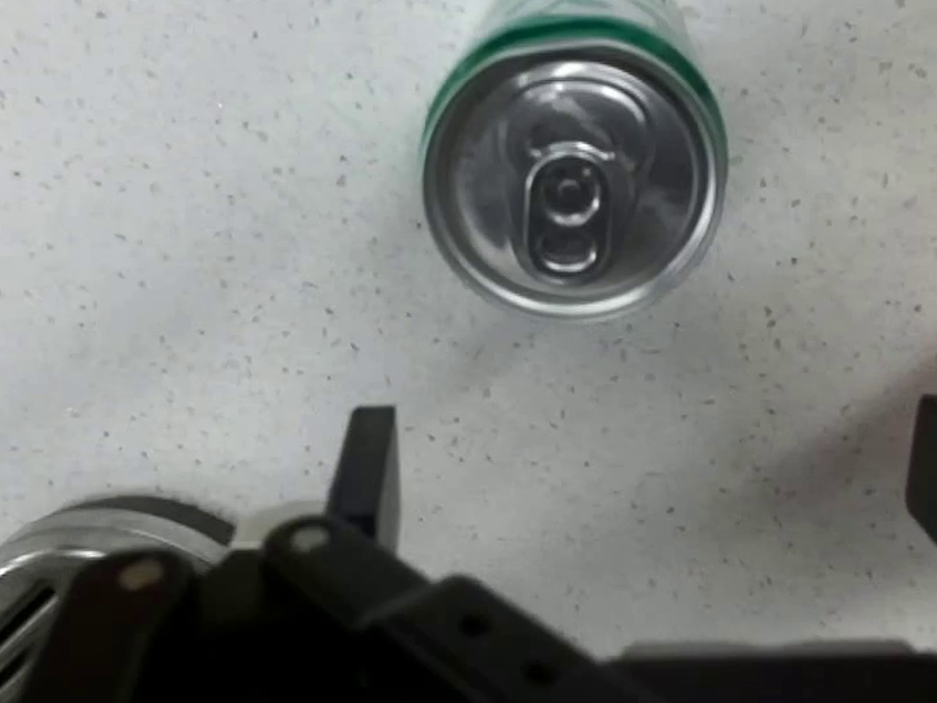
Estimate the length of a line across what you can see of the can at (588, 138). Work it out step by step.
Actual size ≈ 5.1 cm
Edge pixels: (423, 138), (725, 138)
Size in the image = 725 - 423 = 302 px
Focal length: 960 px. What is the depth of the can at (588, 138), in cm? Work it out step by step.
Distance from the camera = focal length * actual size / size in the image = 960 * 5.1 / 302 = 16.2 cm
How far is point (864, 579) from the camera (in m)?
0.317
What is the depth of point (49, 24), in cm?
26.9
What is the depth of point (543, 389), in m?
0.301
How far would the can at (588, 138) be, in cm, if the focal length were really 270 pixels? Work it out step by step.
Distance from the camera = focal length * actual size / size in the image = 270 * 5.1 / 302 = 4.6 cm
